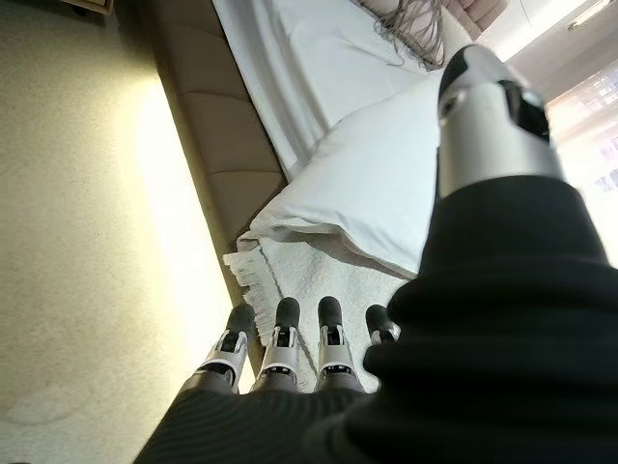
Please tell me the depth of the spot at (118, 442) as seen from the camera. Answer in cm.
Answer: 48.5 cm
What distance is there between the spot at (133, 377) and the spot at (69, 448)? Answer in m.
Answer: 0.123 m
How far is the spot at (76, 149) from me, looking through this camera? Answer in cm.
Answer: 64.0 cm
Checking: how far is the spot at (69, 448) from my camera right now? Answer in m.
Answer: 0.448 m
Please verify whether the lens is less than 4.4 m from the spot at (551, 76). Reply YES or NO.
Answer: YES
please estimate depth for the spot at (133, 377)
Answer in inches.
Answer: 21.1 in
